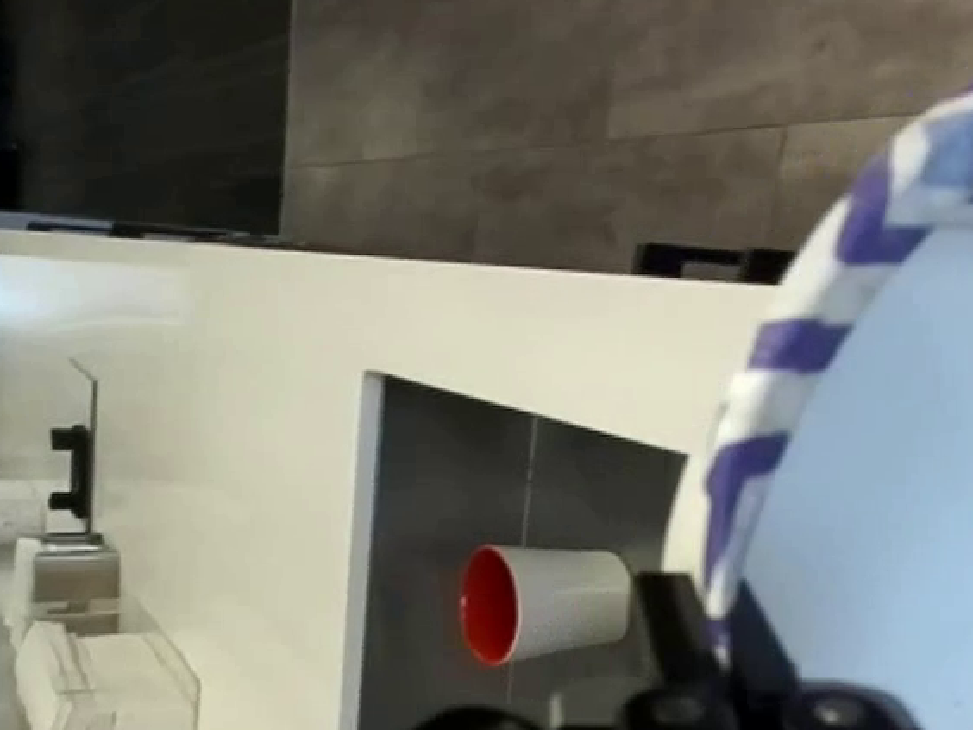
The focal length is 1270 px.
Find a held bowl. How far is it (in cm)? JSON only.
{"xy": [946, 473], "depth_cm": 20.1}
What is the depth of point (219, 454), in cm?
133.8
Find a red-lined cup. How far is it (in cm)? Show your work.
Location: (556, 603)
Edges: (546, 549), (546, 656)
Size in the image = 656 − 549 = 107 px
Actual size ≈ 8.1 cm
Distance from the camera = focal length × actual size / size in the image = 1270 × 8.1 / 107 = 96.1 cm
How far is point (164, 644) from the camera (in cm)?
149.9
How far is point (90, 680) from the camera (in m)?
1.40
